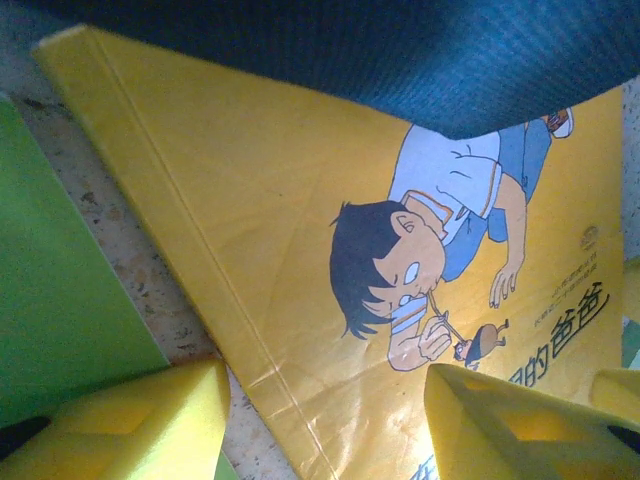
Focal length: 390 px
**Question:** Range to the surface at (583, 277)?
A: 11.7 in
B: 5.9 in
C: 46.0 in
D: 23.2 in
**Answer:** B

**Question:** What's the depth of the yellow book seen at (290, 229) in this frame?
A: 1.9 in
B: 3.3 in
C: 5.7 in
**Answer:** B

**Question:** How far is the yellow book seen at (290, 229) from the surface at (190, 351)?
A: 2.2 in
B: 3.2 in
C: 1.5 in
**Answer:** C

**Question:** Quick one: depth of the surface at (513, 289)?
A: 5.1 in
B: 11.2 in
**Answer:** A

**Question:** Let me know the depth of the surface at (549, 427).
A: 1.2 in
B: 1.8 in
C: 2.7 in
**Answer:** C

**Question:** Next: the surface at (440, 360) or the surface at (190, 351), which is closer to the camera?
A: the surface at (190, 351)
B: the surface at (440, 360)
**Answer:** A

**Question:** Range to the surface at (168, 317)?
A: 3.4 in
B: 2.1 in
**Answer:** A

